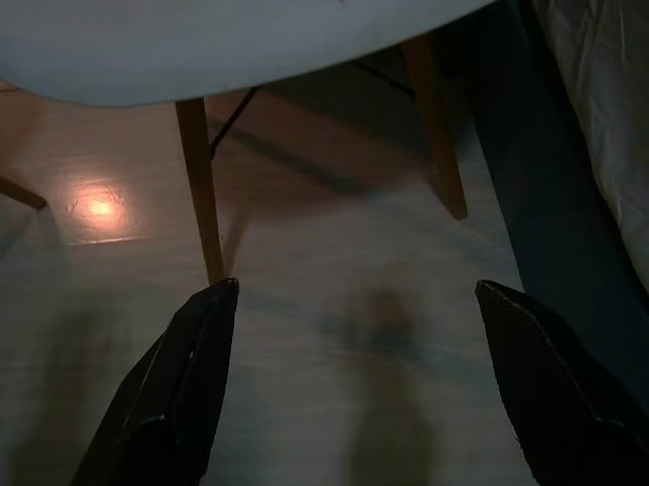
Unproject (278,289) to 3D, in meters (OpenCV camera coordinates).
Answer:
(-0.063, 0.069, 0.558)

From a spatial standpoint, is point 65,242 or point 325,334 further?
point 65,242

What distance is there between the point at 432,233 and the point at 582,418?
1.679 ft

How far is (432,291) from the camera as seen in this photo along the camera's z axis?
1.740ft

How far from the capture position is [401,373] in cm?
49.1

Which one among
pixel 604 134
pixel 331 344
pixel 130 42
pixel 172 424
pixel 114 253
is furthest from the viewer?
pixel 114 253

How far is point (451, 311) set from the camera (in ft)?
1.69

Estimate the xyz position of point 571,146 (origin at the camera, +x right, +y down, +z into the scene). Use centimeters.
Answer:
(23.4, -8.7, 38.5)

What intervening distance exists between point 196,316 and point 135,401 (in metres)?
0.02

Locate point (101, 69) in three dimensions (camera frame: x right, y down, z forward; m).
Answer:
(-0.112, -0.085, 0.205)

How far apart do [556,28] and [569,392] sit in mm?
422

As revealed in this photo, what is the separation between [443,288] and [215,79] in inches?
16.06

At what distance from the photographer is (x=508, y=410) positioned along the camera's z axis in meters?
0.09

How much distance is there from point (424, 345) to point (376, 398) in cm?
8.6

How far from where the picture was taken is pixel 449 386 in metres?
0.48

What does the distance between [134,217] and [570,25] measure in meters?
0.61

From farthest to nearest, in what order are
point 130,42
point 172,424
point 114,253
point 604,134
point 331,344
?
point 114,253 → point 331,344 → point 604,134 → point 130,42 → point 172,424

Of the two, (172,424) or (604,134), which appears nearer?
(172,424)

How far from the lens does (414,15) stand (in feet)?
0.71

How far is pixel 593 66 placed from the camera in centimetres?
33.2

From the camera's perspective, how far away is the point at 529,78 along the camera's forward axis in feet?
1.46

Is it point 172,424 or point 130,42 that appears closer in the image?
point 172,424

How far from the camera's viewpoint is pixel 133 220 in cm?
64.7
